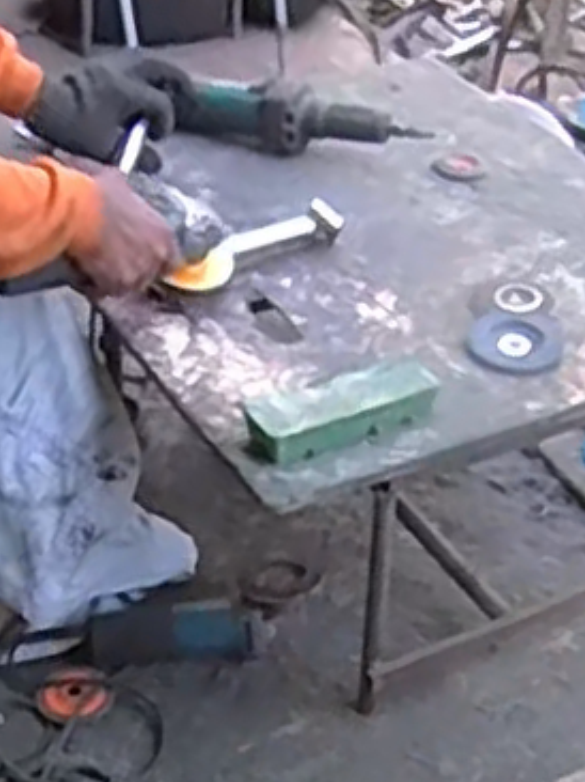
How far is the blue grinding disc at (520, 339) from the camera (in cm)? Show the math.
Endpoints: (465, 338), (562, 351)
Physical span ≈ 9.9 cm
Apparent span = √((562 − 465)² + (351 − 338)²) = 98 px
Focal length ≈ 1280 px
Distance from the camera = focal length × physical span ÷ apparent span = 1280 × 9.9 ÷ 98 = 129.3 cm
